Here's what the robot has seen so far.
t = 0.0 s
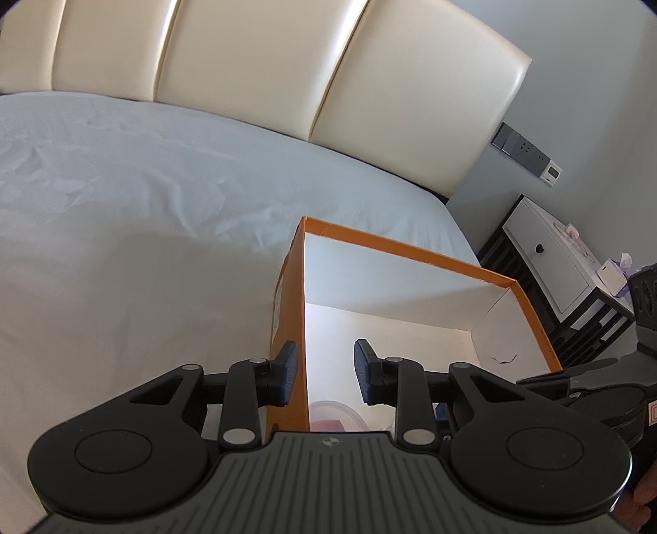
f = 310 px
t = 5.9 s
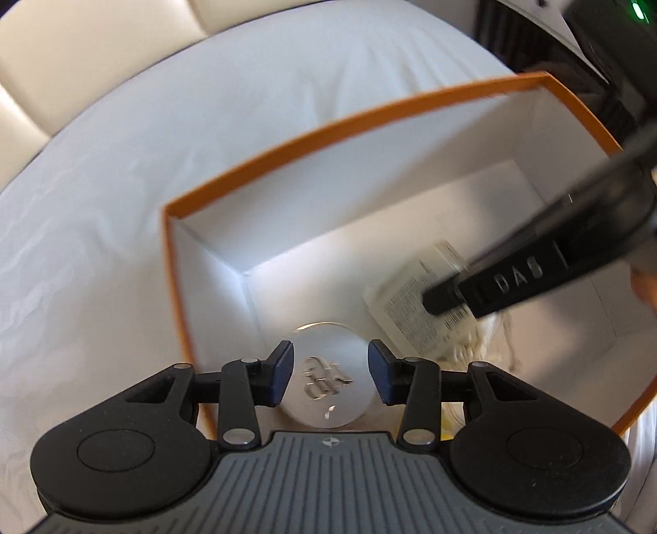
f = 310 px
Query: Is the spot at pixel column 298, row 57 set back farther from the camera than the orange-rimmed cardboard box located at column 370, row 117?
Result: yes
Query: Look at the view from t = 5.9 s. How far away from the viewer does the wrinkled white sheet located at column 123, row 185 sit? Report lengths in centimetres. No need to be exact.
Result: 33
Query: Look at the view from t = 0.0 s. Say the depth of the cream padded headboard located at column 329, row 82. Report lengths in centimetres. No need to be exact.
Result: 65
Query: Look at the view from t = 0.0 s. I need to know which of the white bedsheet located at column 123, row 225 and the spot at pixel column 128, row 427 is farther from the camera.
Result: white bedsheet located at column 123, row 225
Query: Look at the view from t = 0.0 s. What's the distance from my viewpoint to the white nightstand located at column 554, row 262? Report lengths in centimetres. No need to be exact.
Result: 70
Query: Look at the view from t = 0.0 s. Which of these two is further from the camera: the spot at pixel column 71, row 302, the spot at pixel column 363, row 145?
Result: spot at pixel column 363, row 145
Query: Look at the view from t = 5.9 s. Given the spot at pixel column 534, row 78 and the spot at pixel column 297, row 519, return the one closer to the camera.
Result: spot at pixel column 297, row 519
